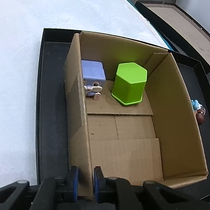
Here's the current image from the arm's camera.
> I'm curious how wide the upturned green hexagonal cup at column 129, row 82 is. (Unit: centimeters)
4.7 cm.
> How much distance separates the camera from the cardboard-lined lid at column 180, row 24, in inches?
22.0 in.
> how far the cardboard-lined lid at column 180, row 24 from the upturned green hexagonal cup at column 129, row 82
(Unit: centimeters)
60.9 cm.
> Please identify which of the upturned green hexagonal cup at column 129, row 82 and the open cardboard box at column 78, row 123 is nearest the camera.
The open cardboard box.
